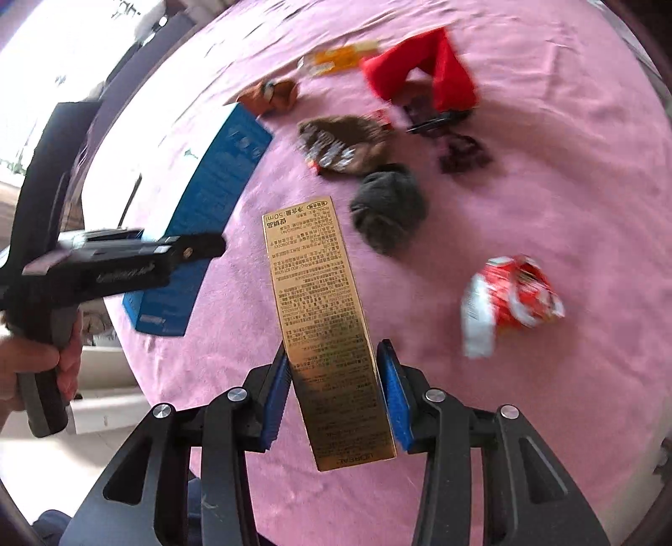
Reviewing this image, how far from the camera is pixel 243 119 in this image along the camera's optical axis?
148mm

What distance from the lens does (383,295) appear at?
0.209 meters

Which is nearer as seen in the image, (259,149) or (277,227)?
(277,227)

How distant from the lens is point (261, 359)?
0.237 m

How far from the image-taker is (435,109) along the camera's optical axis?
203 mm

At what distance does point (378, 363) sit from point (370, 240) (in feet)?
0.347

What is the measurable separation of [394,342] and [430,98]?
10.60 inches

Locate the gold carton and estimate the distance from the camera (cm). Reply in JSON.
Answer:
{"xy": [323, 319], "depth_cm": 10.9}

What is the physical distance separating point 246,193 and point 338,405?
263mm

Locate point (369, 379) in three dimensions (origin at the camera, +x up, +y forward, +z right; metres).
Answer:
(-0.040, 0.102, 0.015)

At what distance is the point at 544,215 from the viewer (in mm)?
169

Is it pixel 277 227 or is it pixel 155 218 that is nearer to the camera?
pixel 277 227

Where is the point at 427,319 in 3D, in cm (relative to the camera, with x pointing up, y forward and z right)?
(-3.0, 19.3, 7.3)

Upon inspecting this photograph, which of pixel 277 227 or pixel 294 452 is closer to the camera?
pixel 277 227

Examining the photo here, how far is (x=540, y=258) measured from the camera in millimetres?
167

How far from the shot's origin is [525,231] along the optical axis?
0.574ft

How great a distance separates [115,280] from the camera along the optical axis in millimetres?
89

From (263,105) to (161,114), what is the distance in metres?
0.474
